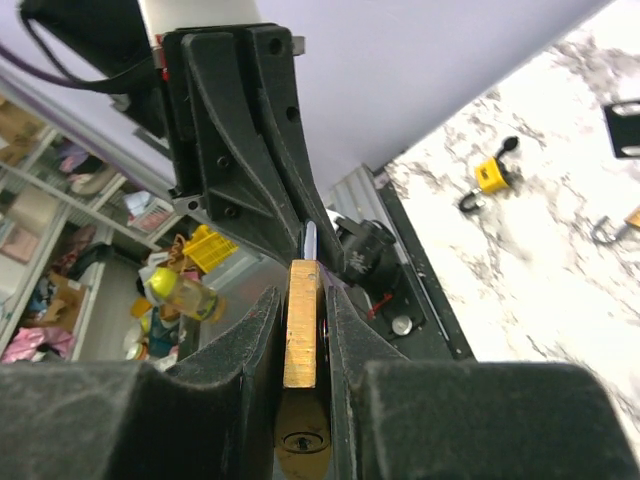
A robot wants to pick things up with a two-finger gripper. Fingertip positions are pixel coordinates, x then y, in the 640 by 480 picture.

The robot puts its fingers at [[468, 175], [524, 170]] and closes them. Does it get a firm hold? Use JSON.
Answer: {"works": true}

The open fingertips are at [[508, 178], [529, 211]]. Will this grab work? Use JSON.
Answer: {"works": false, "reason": "finger_hits_object"}

